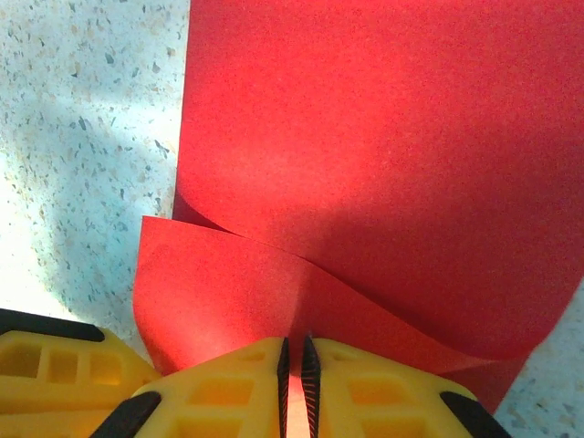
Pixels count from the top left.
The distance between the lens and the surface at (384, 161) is 74 millimeters.
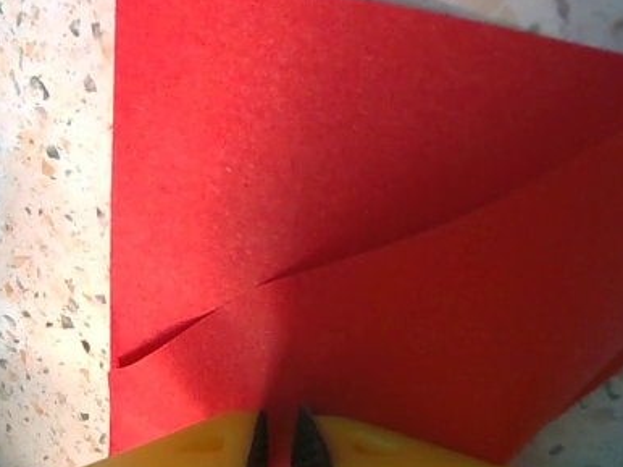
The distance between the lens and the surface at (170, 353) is 100 millimeters.
